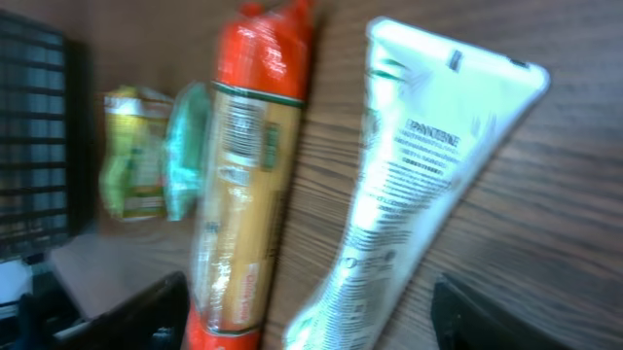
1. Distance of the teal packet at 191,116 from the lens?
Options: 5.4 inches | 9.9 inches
9.9 inches
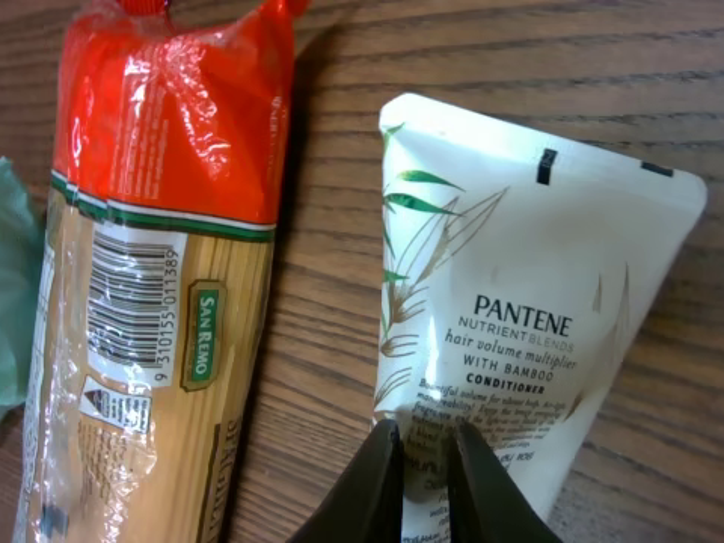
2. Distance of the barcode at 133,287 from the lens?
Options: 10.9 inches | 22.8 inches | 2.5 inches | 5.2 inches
5.2 inches
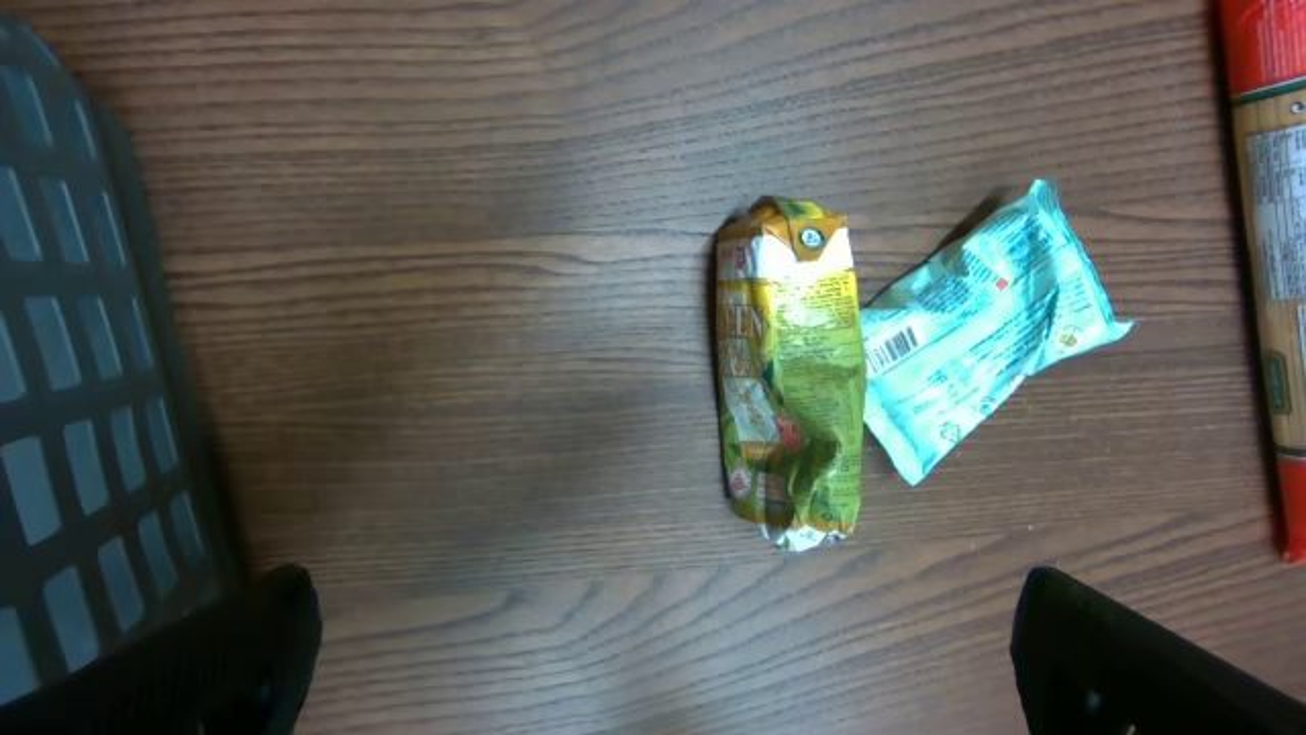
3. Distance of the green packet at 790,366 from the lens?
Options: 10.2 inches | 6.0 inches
10.2 inches
